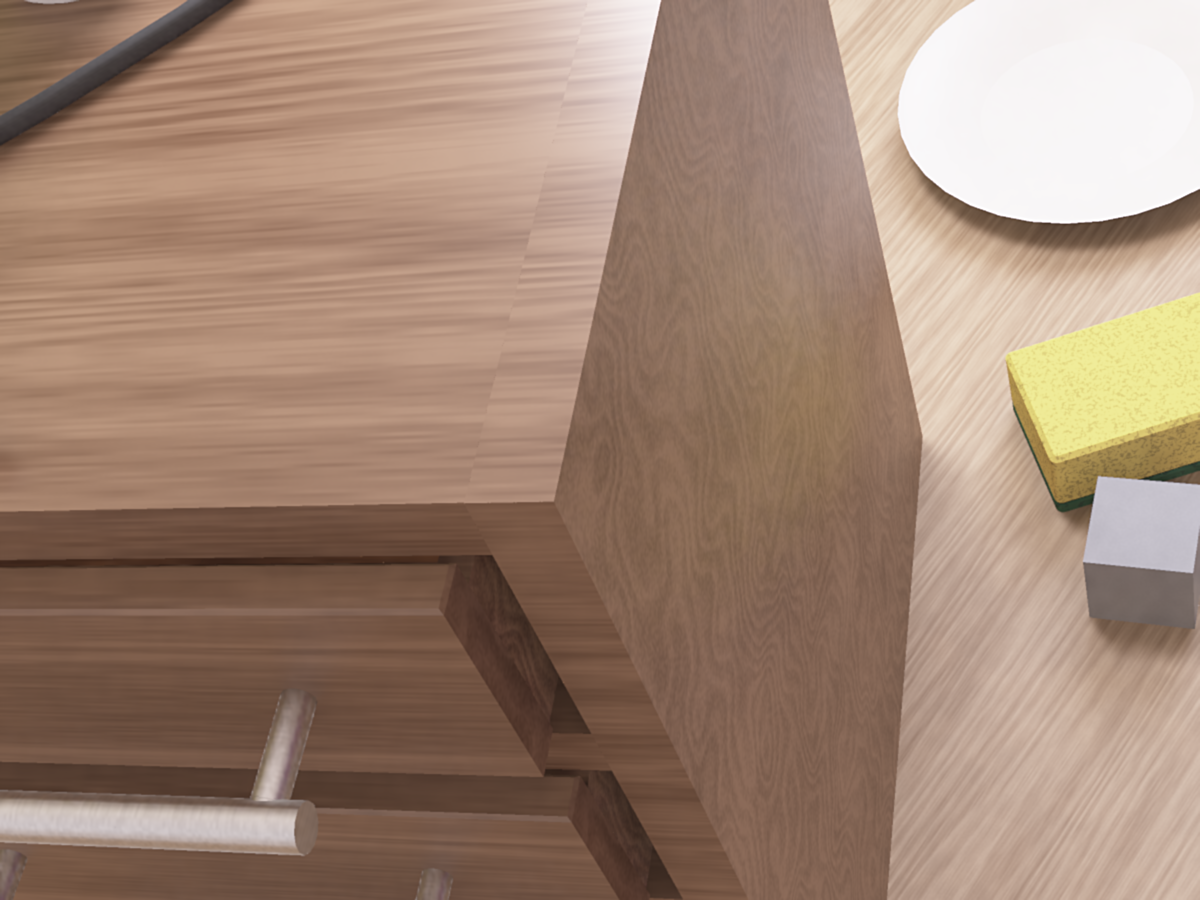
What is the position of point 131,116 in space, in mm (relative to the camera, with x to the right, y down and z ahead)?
(-113, -80, 451)

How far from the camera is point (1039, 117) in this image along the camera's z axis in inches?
35.29

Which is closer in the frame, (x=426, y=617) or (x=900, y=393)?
(x=426, y=617)

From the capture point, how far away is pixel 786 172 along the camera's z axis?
550 mm

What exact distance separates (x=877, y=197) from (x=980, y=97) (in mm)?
75

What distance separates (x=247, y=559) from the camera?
0.47 metres

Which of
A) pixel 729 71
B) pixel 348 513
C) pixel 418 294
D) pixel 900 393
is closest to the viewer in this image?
pixel 348 513

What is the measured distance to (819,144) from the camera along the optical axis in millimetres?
600

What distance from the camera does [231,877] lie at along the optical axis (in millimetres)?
495

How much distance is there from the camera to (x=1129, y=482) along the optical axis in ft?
2.36

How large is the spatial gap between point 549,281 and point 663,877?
0.19 m

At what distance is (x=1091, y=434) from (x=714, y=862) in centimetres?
33.8

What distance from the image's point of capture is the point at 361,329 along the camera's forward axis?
385mm

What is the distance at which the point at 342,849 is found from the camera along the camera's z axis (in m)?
0.47

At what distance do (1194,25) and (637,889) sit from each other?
1.936 feet

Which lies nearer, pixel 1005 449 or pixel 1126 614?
pixel 1126 614

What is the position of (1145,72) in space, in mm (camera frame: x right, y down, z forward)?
(261, -181, 896)

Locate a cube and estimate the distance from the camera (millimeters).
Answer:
(1144, 552), 698 millimeters
